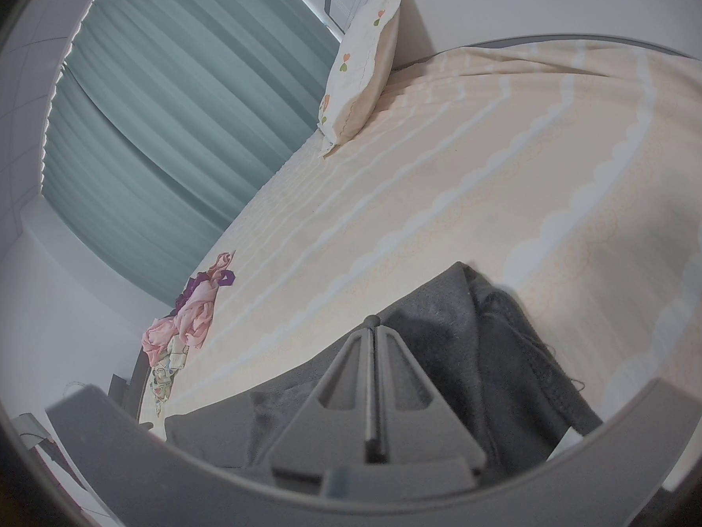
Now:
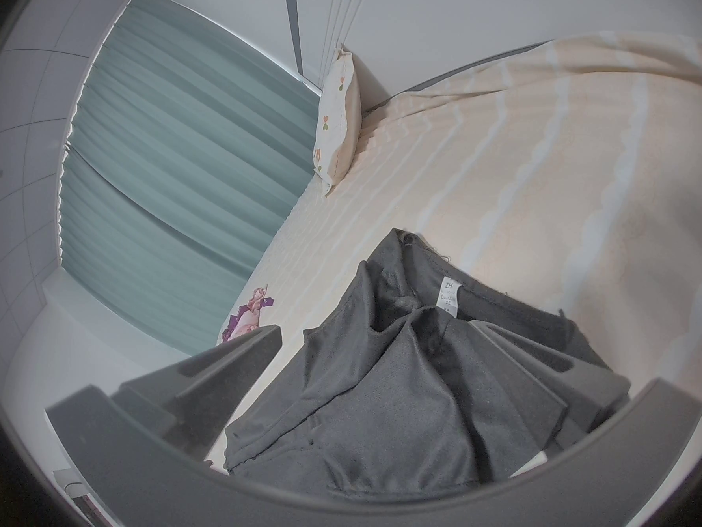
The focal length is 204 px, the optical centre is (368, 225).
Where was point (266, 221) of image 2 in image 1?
[254, 171]
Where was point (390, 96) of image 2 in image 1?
[436, 52]
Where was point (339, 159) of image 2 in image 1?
[352, 113]
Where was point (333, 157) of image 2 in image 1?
[345, 108]
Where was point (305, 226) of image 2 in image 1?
[290, 189]
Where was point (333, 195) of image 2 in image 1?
[334, 158]
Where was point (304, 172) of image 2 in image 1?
[306, 126]
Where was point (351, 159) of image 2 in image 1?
[367, 117]
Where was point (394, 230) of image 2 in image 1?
[459, 266]
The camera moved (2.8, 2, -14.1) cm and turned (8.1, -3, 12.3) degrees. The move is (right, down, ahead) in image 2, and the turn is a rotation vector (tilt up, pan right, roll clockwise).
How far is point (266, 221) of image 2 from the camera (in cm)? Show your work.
Same point in image 1: (254, 171)
Lens distortion: too large to triangulate
Depth: about 156.0 cm
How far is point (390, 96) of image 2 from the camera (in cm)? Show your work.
Same point in image 1: (436, 52)
Lens distortion: too large to triangulate
Depth: about 57.5 cm
